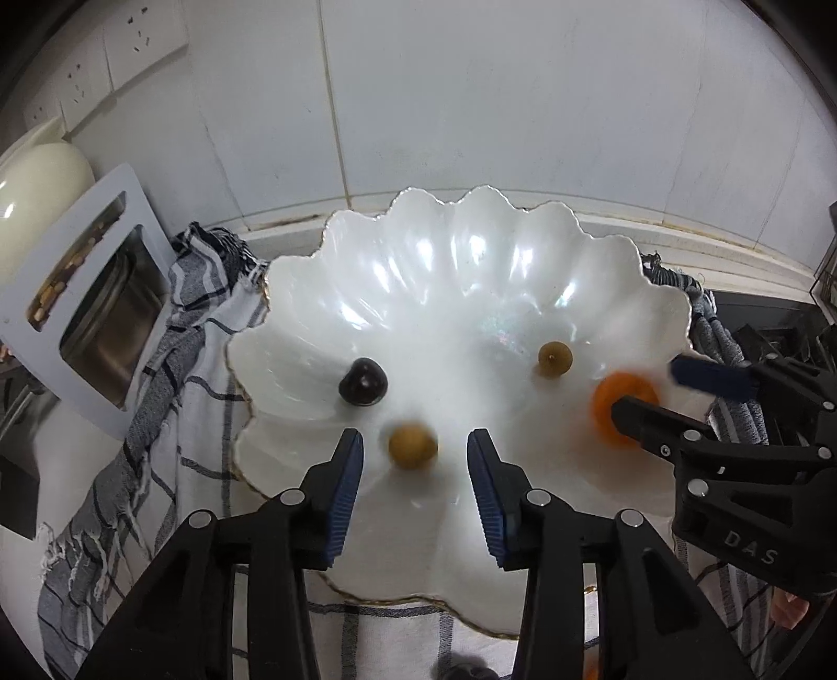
**Assuming the camera doesn't move, which way should the small orange seen at (626,386) be pushed sideways so it sits in the horizontal centre of the image?**
left

**if the fingers only open to 10 mm, is the dark cherry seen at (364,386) narrow enough for them? (Y/N)**
N

**The small orange seen at (626,386) stays put; if you carried the dark cherry there, would you move it right or left across the image?**
right

**Okay, so there's the small orange seen at (626,386). Is the white scalloped bowl seen at (451,293) farther from the camera than that, or closer?**
farther

**Across the image, toward the white scalloped bowl seen at (451,293), which way does the small orange seen at (626,386) need to go? Left or right?**
left

